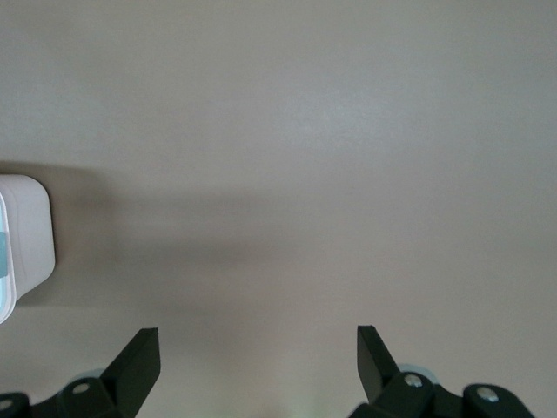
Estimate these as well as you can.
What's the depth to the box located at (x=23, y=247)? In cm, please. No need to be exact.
49
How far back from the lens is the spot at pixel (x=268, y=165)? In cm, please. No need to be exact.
57
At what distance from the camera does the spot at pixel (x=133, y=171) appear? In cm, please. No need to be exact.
57
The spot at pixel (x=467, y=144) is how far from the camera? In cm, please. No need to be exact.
56
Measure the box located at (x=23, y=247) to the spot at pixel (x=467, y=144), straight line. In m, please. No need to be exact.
0.71
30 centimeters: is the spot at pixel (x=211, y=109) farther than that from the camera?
Yes
